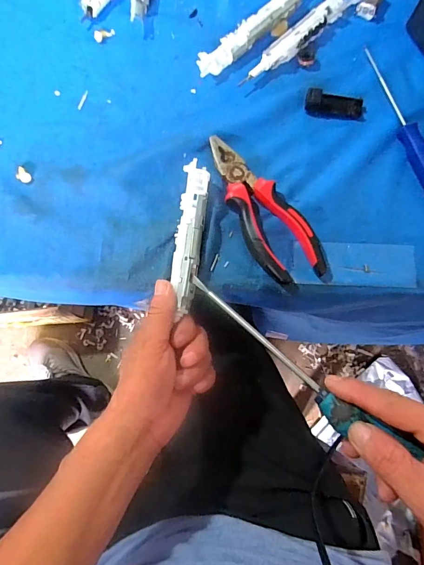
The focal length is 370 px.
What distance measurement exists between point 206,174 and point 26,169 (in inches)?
7.25

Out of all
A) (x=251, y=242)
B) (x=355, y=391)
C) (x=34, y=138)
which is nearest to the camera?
(x=355, y=391)

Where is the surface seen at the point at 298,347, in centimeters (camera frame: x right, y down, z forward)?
(22.5, 16.8, 96.4)

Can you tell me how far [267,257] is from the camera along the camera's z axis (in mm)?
337

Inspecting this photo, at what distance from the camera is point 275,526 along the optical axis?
357 millimetres

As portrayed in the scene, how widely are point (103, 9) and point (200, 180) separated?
244 millimetres

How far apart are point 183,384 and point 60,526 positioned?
128 millimetres

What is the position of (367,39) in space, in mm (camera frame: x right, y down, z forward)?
(170, -266, 406)

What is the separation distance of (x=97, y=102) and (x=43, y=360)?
0.689 m

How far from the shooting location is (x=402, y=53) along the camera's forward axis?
1.319ft

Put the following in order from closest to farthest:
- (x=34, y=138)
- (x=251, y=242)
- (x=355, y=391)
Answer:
(x=355, y=391), (x=251, y=242), (x=34, y=138)

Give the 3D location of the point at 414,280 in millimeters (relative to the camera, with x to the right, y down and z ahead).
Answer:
(188, -2, 344)

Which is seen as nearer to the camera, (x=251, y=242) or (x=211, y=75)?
(x=251, y=242)

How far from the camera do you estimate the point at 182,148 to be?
0.374 metres

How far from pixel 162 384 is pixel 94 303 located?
12.5 cm

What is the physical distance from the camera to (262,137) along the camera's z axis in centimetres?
38.0

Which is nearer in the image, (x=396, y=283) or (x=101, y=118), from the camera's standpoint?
(x=396, y=283)

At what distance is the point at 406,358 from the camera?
0.953 metres

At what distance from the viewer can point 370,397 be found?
246 mm

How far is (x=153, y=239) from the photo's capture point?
0.352 m

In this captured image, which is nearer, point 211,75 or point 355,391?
point 355,391

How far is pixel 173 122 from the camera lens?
1.257 ft

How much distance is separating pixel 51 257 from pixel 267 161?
23.0 centimetres
